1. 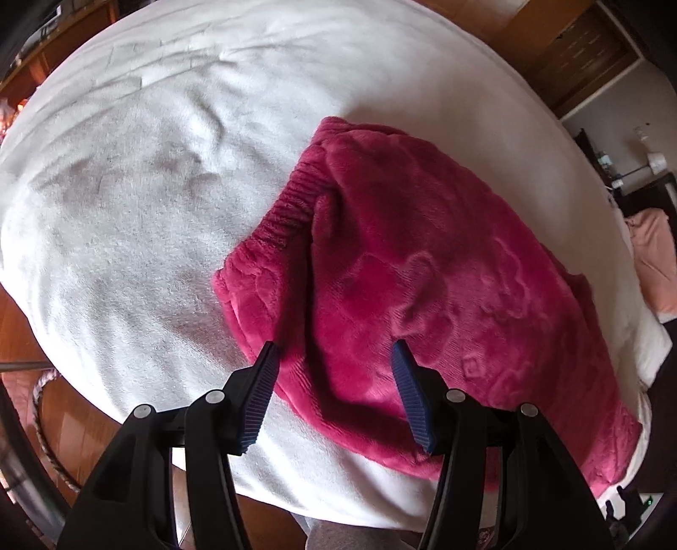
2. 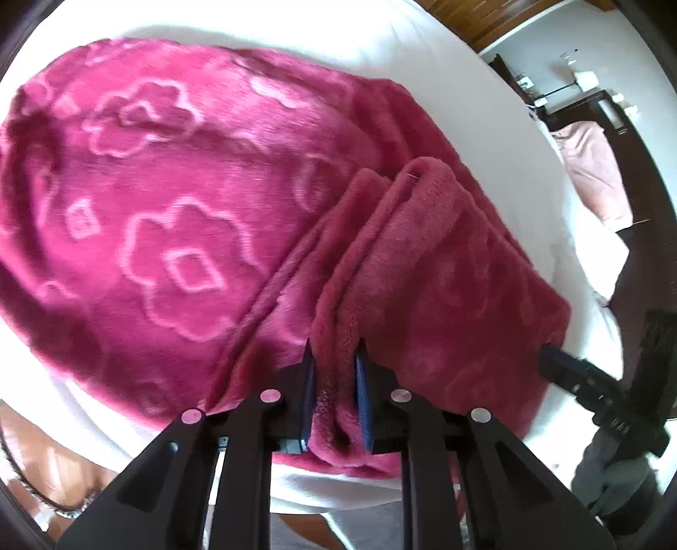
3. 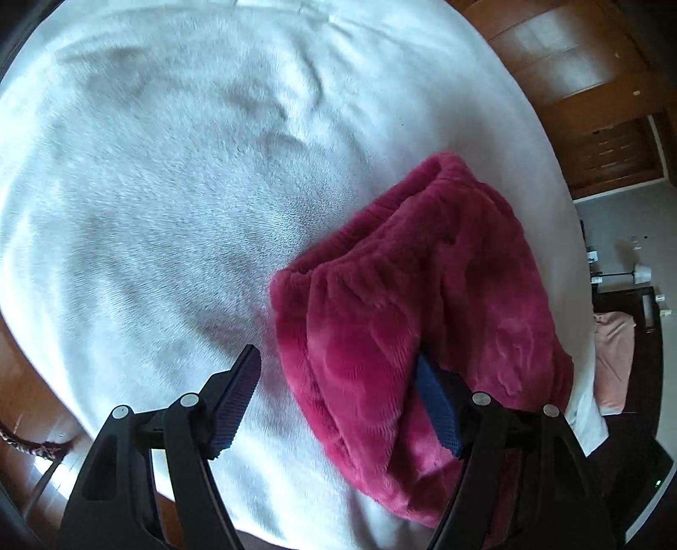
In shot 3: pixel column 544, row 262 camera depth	0.223m
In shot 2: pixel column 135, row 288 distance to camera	0.110m
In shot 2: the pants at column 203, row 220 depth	0.122m
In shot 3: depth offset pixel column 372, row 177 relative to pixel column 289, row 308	0.035m
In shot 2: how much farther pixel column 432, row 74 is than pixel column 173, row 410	0.113m
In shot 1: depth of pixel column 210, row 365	0.161m
